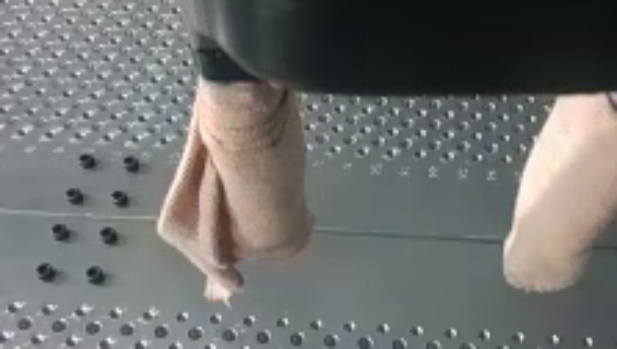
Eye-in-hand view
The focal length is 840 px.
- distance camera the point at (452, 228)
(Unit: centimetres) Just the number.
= 54
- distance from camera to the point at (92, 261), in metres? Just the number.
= 0.53
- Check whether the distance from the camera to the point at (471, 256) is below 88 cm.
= yep
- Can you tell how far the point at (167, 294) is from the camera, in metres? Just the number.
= 0.52
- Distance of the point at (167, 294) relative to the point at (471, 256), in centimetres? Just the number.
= 19
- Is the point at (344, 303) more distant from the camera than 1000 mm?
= nope
